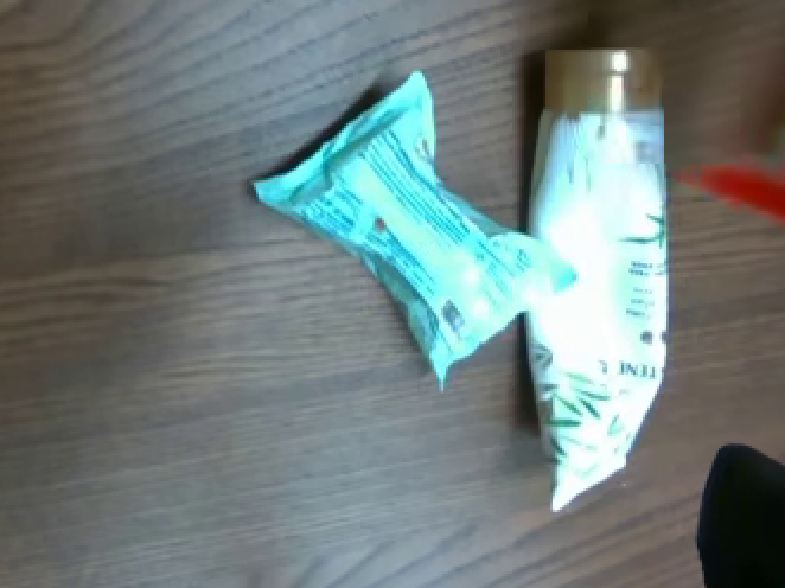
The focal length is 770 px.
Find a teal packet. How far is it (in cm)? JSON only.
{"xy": [466, 271], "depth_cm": 32.9}
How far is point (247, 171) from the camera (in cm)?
34.5
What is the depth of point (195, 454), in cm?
36.2
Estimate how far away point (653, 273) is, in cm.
33.8
